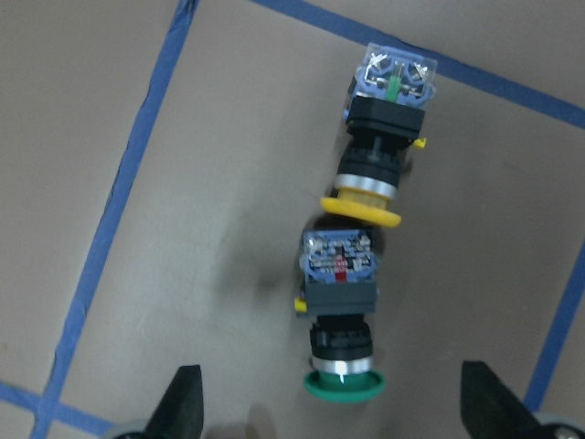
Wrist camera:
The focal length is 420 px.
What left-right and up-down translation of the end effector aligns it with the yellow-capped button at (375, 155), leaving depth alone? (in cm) 2.3 centimeters right / 8.3 centimeters up.
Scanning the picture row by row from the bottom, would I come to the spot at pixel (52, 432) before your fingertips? Yes.
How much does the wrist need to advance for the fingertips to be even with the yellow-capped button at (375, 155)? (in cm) Approximately 3.8 centimeters.
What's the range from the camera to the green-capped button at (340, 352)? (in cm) Approximately 19.1 centimeters.
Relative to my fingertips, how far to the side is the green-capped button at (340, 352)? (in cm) 0.8 centimeters right.
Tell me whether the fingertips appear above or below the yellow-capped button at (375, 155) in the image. Below.
